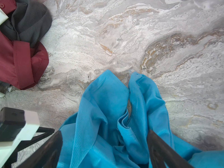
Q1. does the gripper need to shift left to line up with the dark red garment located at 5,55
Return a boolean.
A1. true

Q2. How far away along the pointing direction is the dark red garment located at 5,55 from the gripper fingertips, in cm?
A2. 20.4 cm

